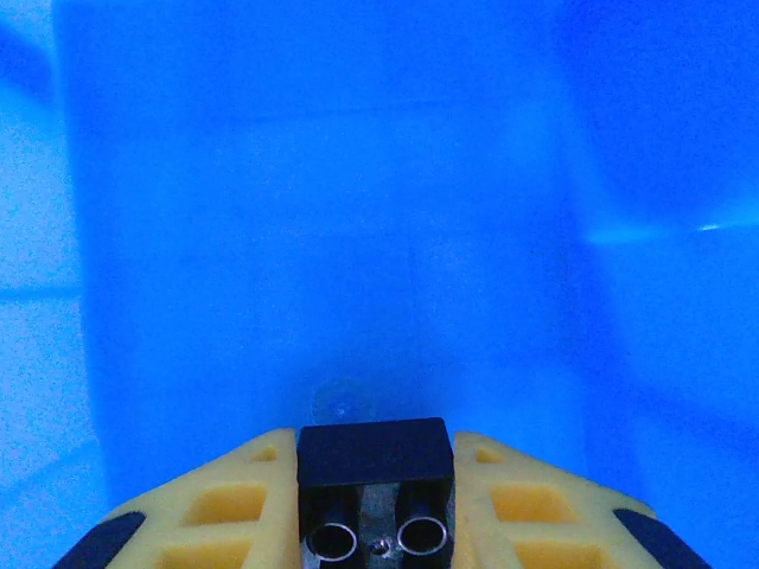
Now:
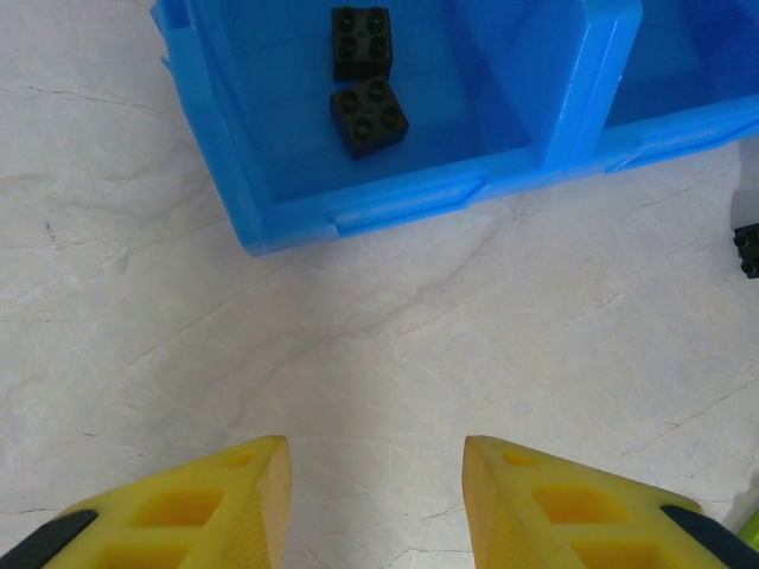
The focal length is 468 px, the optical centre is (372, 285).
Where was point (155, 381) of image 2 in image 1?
out of view
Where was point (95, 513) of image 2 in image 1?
on the gripper
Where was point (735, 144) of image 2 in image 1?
out of view
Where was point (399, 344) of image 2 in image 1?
out of view
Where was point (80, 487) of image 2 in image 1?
out of view
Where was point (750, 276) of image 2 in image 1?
out of view
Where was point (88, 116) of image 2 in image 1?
out of view
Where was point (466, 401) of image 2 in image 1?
out of view
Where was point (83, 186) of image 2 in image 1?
out of view
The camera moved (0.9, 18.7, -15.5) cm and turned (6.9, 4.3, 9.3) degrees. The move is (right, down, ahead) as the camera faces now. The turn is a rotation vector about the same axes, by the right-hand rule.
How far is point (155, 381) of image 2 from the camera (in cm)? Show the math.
In image 1: out of view, so can't triangulate
Depth by eye ≈ 24.0 cm
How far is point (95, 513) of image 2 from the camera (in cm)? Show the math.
In image 1: it moves with the camera, so can't triangulate
Depth by eye ≈ 6.2 cm
